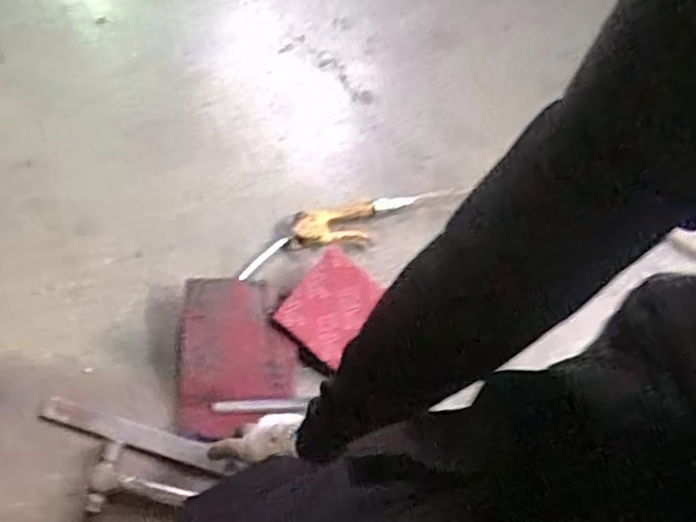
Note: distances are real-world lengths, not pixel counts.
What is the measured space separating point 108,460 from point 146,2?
74.8 cm

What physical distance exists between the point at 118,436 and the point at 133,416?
3.1 cm

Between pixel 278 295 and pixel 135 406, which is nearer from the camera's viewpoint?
pixel 135 406

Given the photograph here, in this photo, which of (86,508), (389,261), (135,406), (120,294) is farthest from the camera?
(389,261)

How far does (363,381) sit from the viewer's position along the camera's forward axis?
532 millimetres

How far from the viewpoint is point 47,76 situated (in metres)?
0.998

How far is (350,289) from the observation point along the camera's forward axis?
2.903 feet

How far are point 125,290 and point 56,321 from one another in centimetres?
10.2

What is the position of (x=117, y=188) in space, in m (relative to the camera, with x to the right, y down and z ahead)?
(-0.341, -0.106, 0.932)

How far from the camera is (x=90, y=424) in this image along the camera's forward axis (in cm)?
74.5

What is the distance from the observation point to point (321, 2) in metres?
1.134

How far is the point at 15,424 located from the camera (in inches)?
28.42

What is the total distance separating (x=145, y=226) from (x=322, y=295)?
0.278 m

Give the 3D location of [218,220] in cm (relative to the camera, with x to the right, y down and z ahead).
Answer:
(-19.1, -5.7, 93.4)

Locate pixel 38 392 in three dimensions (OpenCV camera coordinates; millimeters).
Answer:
(-393, 164, 751)

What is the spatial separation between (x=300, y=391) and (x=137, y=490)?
0.786ft

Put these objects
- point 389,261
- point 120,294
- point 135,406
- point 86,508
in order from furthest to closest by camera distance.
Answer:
point 389,261
point 120,294
point 135,406
point 86,508

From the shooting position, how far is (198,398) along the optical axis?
2.564 ft

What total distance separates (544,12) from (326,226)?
52.3cm

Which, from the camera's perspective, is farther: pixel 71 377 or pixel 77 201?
pixel 77 201

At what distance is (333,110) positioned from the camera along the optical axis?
1.068m

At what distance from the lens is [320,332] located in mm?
846

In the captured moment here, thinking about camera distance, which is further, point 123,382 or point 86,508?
point 123,382
